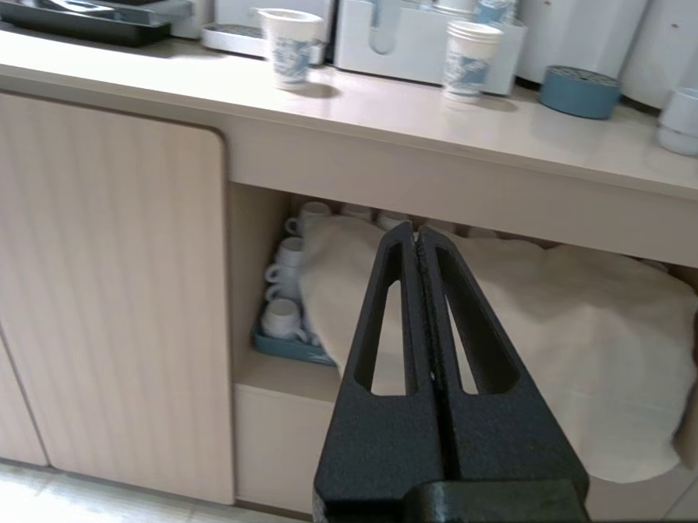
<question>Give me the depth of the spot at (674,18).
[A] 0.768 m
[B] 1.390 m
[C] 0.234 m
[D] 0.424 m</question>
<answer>A</answer>
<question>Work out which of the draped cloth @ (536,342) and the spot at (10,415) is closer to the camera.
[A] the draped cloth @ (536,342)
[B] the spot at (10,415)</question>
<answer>A</answer>
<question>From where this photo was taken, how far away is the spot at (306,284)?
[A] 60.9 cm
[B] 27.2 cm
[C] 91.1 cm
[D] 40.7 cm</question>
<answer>C</answer>
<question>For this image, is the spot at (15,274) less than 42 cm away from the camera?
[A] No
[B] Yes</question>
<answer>A</answer>
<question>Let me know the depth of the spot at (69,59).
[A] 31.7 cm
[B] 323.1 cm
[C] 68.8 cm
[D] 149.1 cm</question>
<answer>C</answer>
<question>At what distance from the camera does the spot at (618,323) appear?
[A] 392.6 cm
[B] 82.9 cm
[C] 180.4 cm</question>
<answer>B</answer>
